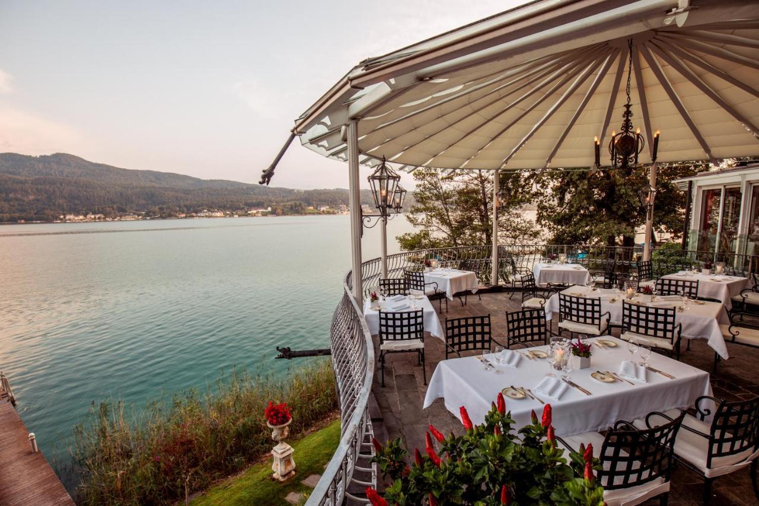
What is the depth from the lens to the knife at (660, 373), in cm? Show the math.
Opposite edges: (646, 366), (674, 378)
Actual size parallel to the image plane ≈ 30.0 cm
Size in the image = √((674 − 646)² + (378 − 366)²) = 30 px
Focal length ≈ 330 px
Depth = focal length × actual size / size in the image = 330 × 30.0 / 30 = 330.0 cm
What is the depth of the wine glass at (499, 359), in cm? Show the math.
Opposite edges: (498, 346), (497, 373)
Actual size parallel to the image plane ≈ 28.8 cm
Size in the image = √((498 − 497)² + (373 − 346)²) = 27 px
Depth = focal length × actual size / size in the image = 330 × 28.8 / 27 = 352.0 cm
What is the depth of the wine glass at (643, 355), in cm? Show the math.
Opposite edges: (644, 346), (644, 366)
Actual size parallel to the image plane ≈ 21.7 cm
Size in the image = 366 − 346 = 20 px
Depth = focal length × actual size / size in the image = 330 × 21.7 / 20 = 358.1 cm
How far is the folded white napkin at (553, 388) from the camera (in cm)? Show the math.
Opposite edges: (533, 388), (568, 388)
Actual size parallel to the image plane ≈ 32.0 cm
Size in the image = 568 − 533 = 35 px
Depth = focal length × actual size / size in the image = 330 × 32.0 / 35 = 301.7 cm
